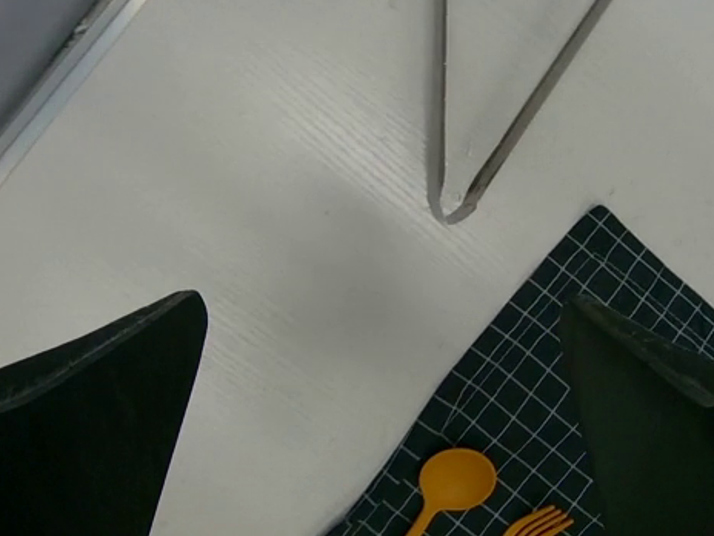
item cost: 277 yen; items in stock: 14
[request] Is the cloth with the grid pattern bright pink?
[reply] No, it is dark with pale lines
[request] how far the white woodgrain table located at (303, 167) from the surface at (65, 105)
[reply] 12.8 centimetres
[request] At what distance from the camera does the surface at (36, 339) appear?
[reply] 33.5 centimetres
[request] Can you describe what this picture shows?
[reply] A pale tabletop is seen from above between two dark gripper fingers, with a dark grid-patterned cloth holding a yellow-orange spoon and fork, and a bent metal piece near the top.
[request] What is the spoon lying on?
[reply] A dark checked cloth
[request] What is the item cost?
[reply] 277 yen
